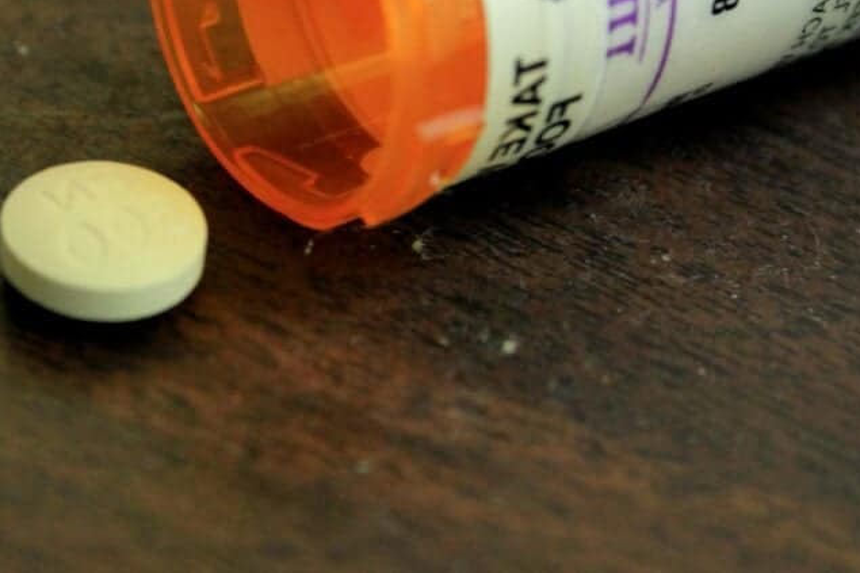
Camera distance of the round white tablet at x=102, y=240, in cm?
It's about 14.9 cm away.
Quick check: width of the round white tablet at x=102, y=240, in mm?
It measures about 12 mm.
